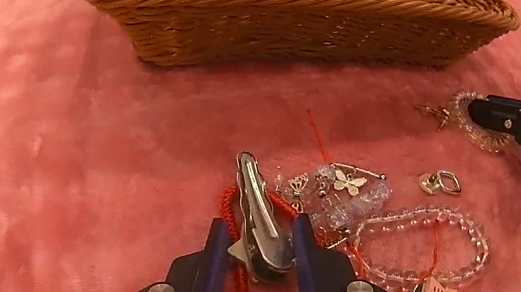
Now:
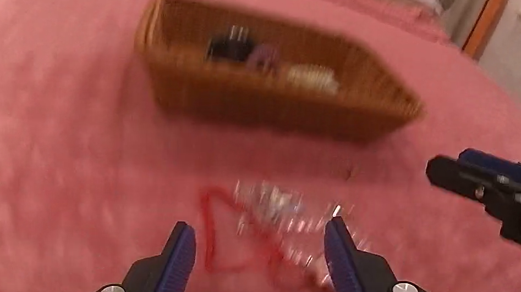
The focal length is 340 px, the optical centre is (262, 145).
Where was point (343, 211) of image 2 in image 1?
[443, 181]
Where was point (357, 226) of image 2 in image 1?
[466, 203]
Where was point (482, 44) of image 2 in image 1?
out of view
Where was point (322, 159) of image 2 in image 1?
[397, 98]
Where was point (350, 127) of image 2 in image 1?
[427, 46]
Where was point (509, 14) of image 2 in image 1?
out of view
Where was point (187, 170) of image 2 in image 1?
[191, 160]
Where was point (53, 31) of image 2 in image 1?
[10, 3]
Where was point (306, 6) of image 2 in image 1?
out of view
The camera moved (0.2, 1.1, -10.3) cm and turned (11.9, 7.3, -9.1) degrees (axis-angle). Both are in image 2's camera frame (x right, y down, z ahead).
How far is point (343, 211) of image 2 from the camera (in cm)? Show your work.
Same point in image 1: (443, 181)
Lens distortion: too large to triangulate
Depth by eye: about 26.0 cm
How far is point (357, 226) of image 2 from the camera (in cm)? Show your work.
Same point in image 1: (466, 203)
Lens distortion: too large to triangulate
Depth by eye: about 25.1 cm
